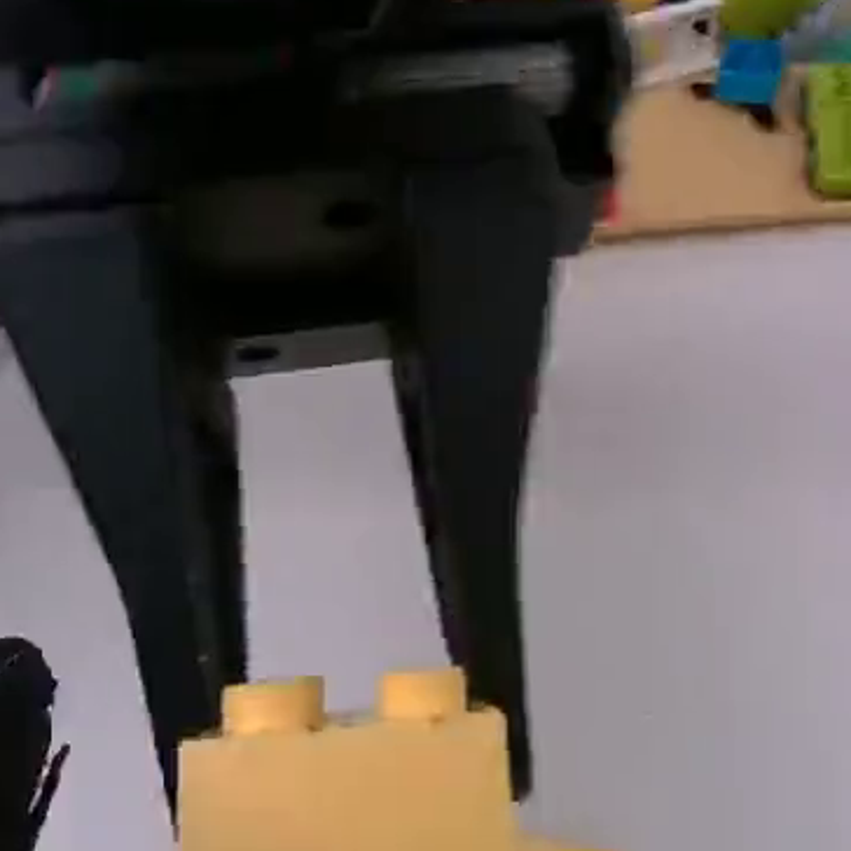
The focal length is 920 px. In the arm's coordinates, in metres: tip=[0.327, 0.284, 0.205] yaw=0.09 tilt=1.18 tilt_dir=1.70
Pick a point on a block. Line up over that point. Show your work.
Block: at (347, 817)
Going straight down, the gripper lands at: (494, 698)
Error right in the picture ≈ -0.015 m
Error up in the picture ≈ -0.012 m
Picture right, in the arm's axes = (cos(yaw), sin(yaw)) = (cos(0.09), sin(0.09)) = (0.996, 0.090)
Picture up, in the arm's axes = (-sin(yaw), cos(yaw)) = (-0.090, 0.996)
Move = error right × picture right + error up × picture up = -0.015 × (0.996, 0.090) + (-0.012) × (-0.090, 0.996) = (-0.014, -0.013) m
New position = tip + move = (0.327, 0.284) + (-0.014, -0.013) = (0.313, 0.271) m
Distance to move = √((-0.014)² + (-0.013)²) = 0.019 m
Already lined up (within 0.02 m)? 0.019 < 0.02, so yes
